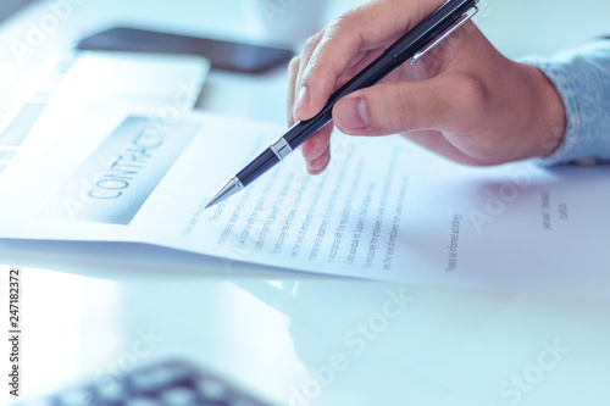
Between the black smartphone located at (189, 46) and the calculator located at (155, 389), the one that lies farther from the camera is the black smartphone.
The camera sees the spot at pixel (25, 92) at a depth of 0.640 m.
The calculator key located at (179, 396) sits 0.402 m from the camera.
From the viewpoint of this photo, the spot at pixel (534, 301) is 0.444 m away.
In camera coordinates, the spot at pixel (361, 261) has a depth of 0.463 m.
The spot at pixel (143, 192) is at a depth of 0.513 m.
